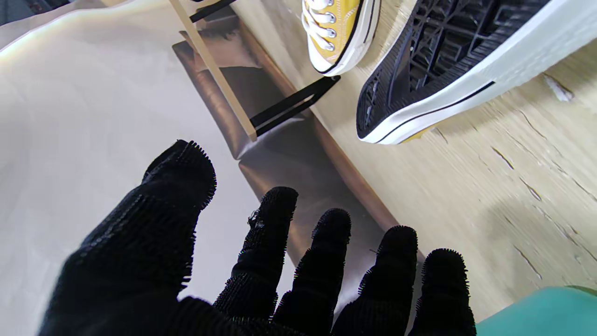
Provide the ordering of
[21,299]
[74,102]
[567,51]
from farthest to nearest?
[74,102], [21,299], [567,51]

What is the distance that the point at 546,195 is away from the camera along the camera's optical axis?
0.588 feet

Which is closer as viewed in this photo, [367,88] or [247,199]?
[367,88]

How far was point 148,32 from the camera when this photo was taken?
2.263 ft

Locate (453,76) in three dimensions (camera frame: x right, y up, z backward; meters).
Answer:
(0.073, 0.046, -0.114)

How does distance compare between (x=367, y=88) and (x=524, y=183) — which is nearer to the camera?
(x=524, y=183)

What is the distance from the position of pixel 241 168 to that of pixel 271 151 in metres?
0.08

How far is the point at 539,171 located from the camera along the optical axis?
175mm

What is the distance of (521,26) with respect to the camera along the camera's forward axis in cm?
8.4

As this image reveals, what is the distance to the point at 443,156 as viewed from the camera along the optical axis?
0.26m

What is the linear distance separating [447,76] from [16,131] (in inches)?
33.40

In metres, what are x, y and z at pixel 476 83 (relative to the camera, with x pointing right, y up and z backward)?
(0.080, 0.041, -0.109)

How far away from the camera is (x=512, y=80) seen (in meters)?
0.10

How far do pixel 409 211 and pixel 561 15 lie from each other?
13.95 inches

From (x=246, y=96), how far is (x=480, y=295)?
2.016 feet

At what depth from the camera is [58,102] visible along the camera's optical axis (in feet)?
2.01

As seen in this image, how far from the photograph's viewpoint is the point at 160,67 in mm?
660

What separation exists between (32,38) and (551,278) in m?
1.09

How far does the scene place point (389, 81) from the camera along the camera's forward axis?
0.18 meters

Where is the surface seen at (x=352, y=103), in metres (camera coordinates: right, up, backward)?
(0.094, 0.114, -0.391)

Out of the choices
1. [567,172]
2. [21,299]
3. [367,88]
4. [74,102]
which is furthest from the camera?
[74,102]

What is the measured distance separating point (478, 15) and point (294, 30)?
1.325 feet
